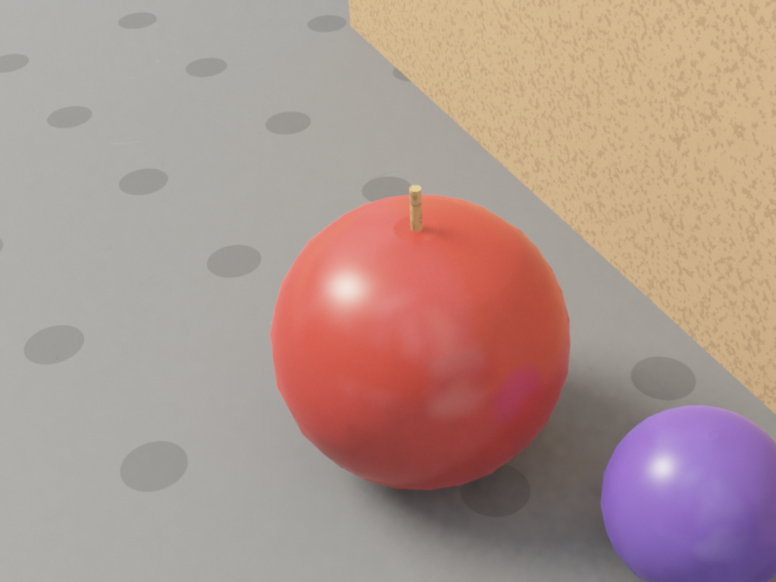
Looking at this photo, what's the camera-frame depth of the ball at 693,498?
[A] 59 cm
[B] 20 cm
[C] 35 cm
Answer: B
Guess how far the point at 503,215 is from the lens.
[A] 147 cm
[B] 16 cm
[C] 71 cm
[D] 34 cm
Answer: D
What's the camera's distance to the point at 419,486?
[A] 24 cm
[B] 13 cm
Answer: A
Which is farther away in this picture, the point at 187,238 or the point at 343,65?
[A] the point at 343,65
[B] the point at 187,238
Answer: A
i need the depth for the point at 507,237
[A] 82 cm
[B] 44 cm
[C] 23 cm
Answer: C
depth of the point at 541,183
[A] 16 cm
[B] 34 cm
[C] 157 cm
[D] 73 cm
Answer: B
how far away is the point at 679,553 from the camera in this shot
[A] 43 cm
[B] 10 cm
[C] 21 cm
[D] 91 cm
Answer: C
